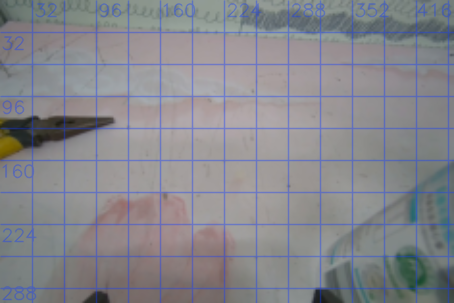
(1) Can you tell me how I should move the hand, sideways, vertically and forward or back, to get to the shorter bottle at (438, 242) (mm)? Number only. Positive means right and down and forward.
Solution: +78, -37, -6
